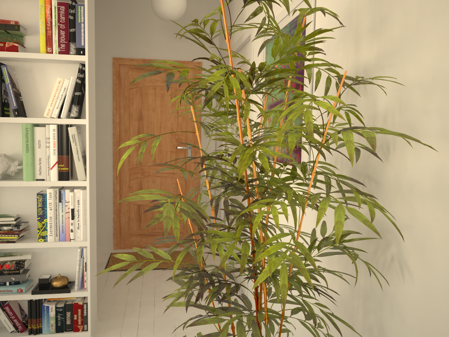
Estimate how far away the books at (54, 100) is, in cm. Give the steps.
Endpoints: (61, 78), (46, 117)
True span ~ 24.4 cm
Span in the image = sqrt((61 - 46)**2 + (117 - 78)**2) = 42 px
Focal length ~ 390 px
Distance = focal length * true span / span in the image = 390 * 24.4 / 42 = 226.6 cm
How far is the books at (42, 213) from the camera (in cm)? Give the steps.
Endpoints: (41, 191), (42, 242)
True span ~ 30.8 cm
Span in the image = sqrt((42 - 41)**2 + (242 - 191)**2) = 51 px
Distance = focal length * true span / span in the image = 390 * 30.8 / 51 = 235.5 cm
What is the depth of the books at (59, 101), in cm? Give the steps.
Endpoints: (67, 79), (54, 118)
True span ~ 24.0 cm
Span in the image = sqrt((67 - 54)**2 + (118 - 79)**2) = 41 px
Distance = focal length * true span / span in the image = 390 * 24.0 / 41 = 228.3 cm
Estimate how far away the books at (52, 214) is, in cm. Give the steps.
Endpoints: (52, 187), (52, 242)
True span ~ 33.4 cm
Span in the image = 242 - 187 = 55 px
Distance = focal length * true span / span in the image = 390 * 33.4 / 55 = 236.8 cm
